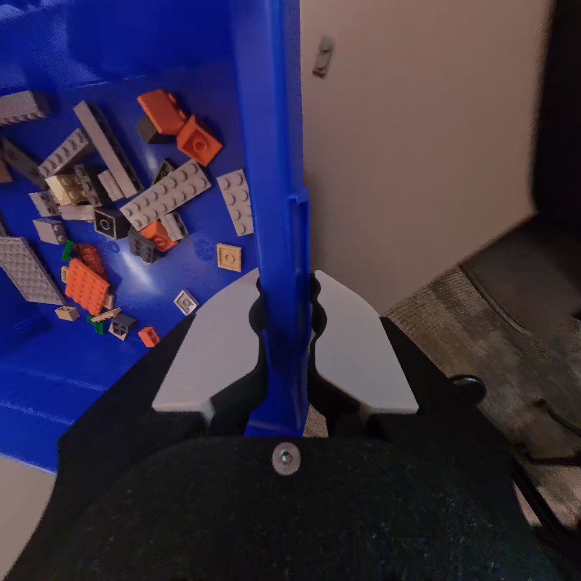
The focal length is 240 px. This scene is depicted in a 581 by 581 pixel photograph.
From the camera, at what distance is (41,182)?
0.534 ft

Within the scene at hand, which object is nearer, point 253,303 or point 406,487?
point 406,487

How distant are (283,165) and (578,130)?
0.628 feet

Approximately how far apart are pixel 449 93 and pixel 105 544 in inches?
9.42

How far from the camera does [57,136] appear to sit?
0.147 metres

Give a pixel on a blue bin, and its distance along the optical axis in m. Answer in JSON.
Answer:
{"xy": [270, 157], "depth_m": 0.082}

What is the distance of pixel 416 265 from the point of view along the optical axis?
21.0cm

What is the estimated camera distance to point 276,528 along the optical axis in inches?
1.59

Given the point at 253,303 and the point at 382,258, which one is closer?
the point at 253,303

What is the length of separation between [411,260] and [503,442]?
6.188 ft

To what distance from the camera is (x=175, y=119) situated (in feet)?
0.402

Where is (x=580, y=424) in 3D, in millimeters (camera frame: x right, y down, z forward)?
(1554, 715, 1305)

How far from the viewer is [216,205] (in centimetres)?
15.0

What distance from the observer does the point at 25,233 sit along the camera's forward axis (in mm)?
192

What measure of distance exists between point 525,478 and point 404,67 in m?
1.838

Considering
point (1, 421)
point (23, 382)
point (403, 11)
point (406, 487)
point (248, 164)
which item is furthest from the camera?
point (23, 382)

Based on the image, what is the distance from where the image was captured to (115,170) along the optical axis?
14.4cm

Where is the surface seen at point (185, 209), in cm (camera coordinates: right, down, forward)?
(-6.7, -5.2, 15.6)
